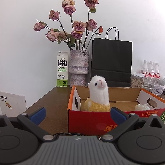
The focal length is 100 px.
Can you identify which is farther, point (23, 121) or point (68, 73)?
point (68, 73)

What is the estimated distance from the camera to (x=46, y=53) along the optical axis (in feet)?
2.391

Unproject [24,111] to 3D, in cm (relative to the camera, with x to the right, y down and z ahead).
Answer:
(-57.1, 28.2, 85.6)

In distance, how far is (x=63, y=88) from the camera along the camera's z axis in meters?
0.627

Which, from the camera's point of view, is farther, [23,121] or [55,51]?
[55,51]

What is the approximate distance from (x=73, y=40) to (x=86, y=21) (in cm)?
22.9

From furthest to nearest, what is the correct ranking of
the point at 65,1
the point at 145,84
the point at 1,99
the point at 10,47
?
the point at 1,99, the point at 10,47, the point at 145,84, the point at 65,1

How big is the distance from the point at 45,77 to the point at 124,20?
30.18 inches

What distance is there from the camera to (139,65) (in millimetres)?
684

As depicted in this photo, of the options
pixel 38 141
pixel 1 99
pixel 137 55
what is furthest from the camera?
pixel 1 99

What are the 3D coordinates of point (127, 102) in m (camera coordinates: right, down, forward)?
(0.217, 0.093, 0.445)

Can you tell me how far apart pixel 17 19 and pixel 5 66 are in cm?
47.7

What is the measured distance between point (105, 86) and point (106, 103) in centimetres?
4.9

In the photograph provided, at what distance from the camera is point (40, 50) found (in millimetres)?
729

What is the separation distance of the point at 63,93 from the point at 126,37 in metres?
0.597

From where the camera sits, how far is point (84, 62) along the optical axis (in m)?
0.608

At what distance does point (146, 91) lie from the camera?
0.393m

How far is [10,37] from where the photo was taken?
72.3cm

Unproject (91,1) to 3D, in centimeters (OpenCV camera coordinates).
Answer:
(4.4, -38.4, 36.5)

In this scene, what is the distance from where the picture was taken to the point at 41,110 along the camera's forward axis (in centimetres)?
11.6

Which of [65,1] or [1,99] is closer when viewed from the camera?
[65,1]

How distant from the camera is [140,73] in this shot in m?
0.675

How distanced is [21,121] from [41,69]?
0.752 m
